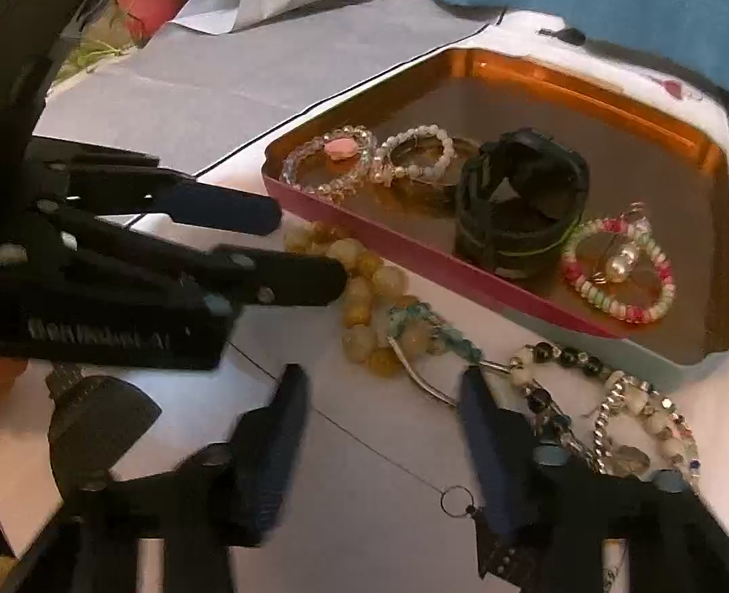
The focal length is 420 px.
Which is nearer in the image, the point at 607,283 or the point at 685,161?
the point at 607,283

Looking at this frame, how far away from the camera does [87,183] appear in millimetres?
130

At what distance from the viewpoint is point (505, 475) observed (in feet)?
0.242

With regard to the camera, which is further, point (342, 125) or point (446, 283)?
point (342, 125)

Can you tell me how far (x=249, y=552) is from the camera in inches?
4.19

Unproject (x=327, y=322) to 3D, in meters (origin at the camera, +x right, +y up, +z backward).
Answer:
(-0.014, -0.010, -0.162)

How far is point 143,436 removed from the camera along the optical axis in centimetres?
13.2

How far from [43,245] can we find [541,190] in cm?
19.7

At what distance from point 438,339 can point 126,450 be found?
123 millimetres

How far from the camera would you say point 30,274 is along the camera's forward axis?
66mm

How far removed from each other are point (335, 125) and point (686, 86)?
0.432 metres

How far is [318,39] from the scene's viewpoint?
0.434 m

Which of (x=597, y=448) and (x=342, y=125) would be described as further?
(x=342, y=125)

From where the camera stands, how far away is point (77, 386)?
146 millimetres

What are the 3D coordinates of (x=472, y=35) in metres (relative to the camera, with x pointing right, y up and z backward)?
(0.131, 0.318, -0.428)

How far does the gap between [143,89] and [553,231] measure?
452 mm

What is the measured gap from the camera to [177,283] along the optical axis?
0.306 ft
